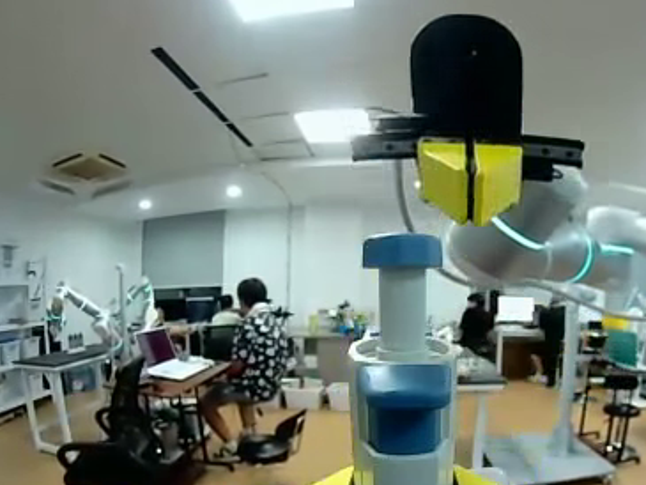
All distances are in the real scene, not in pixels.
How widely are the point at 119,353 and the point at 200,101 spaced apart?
1944mm

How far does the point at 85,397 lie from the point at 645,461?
574.2cm

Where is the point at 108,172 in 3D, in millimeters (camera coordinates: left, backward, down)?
(2462, -3771, -923)

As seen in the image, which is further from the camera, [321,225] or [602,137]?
[321,225]

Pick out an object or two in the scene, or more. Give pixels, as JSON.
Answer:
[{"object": "plunger", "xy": [400, 255]}, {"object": "pipette", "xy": [404, 420]}]

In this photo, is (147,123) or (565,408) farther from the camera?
(147,123)

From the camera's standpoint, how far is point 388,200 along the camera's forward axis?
5.400m

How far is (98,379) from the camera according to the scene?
12.091 feet

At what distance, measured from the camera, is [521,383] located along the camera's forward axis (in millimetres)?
4261

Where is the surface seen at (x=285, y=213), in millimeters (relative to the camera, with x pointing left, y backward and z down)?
(564, -5670, -449)

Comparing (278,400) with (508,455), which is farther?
(278,400)

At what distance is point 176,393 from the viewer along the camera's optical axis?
5.447 ft

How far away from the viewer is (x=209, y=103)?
269.9 cm

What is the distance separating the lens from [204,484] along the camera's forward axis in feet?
6.446

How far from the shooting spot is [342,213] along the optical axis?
5.427 m

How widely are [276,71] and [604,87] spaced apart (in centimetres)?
219.3

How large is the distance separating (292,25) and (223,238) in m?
4.300

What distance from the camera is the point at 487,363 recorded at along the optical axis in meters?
1.826
